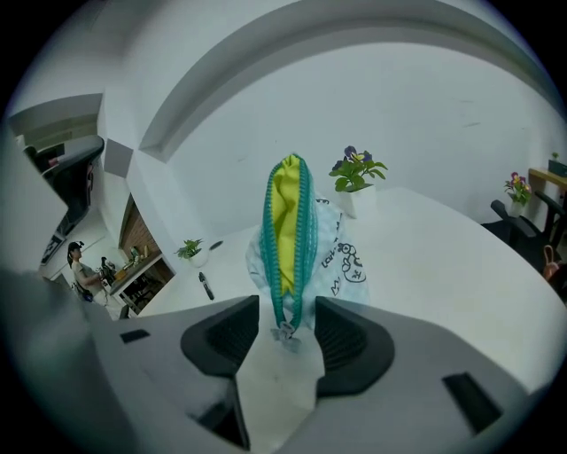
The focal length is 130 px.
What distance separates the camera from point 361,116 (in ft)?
1.160

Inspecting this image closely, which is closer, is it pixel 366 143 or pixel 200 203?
pixel 366 143

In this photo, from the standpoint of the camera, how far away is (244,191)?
2.037 feet

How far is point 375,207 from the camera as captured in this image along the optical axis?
0.336m

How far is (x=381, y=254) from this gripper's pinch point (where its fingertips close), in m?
0.192

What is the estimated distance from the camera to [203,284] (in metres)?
0.268

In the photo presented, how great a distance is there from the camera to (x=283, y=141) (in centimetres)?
47.3

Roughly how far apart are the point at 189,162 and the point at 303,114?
0.663 meters

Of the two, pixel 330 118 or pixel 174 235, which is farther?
pixel 174 235

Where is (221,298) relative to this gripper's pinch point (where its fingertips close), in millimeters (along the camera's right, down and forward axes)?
(-118, 77, 120)

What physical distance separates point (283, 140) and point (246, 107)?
0.726 ft

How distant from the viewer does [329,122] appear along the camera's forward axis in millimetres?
397

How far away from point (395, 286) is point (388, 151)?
489mm

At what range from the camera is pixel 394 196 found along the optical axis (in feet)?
1.170

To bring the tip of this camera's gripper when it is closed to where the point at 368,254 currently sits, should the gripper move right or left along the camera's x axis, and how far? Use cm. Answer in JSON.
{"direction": "right", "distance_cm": 15.0}

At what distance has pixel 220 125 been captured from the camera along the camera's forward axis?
49.2 cm

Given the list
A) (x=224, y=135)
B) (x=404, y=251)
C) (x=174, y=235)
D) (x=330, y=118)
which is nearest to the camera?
(x=404, y=251)

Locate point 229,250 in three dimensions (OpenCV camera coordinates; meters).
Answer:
(-0.186, 0.065, 0.414)

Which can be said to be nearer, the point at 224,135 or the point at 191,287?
the point at 191,287

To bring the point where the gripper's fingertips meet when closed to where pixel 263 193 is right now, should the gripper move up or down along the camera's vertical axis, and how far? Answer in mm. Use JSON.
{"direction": "up", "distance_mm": 220}

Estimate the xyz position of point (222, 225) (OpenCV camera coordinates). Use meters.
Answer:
(-0.382, -0.028, 0.764)

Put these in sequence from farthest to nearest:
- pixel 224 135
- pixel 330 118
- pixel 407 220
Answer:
1. pixel 224 135
2. pixel 330 118
3. pixel 407 220

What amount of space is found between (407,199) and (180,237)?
1.149 meters

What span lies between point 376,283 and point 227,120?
75.6 cm

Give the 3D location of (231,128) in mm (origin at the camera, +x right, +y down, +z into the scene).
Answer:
(-242, -454, 488)

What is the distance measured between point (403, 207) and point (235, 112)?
0.716 m

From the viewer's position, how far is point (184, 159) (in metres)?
0.623
